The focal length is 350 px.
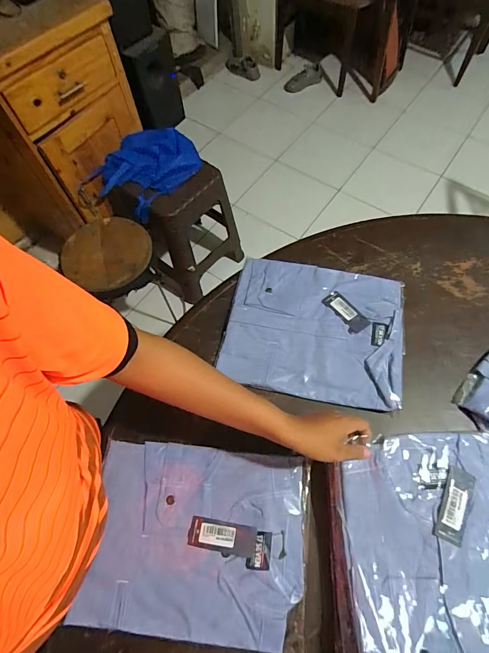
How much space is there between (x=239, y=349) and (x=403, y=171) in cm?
176.1

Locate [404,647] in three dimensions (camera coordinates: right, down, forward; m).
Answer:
(0.195, 0.389, 0.416)

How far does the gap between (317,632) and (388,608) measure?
11.0 cm

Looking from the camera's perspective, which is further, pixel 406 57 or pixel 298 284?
pixel 406 57

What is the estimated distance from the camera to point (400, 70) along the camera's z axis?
2107 mm

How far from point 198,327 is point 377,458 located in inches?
15.34

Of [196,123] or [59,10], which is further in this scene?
[196,123]

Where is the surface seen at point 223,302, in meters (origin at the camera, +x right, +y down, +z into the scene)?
(-0.041, -0.049, 0.712)

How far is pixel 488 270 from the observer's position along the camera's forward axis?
0.704m

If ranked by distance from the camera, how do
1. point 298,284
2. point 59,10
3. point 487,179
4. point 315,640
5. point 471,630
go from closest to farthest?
point 471,630, point 315,640, point 298,284, point 59,10, point 487,179

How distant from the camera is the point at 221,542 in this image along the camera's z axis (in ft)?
1.686

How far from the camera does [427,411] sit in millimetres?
591

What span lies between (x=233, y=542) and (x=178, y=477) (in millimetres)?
126

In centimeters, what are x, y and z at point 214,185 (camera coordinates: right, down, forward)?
(-10.2, -48.8, 122.1)

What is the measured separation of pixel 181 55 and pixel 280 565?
252.2cm

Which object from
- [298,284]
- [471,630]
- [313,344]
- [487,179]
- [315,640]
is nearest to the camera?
[471,630]

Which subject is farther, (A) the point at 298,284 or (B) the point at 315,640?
(A) the point at 298,284

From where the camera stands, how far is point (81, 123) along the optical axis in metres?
1.073

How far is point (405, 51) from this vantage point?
81.33 inches

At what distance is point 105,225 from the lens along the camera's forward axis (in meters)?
1.191

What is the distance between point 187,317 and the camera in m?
0.702

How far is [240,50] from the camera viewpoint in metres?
2.217

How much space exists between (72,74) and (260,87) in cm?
148.3
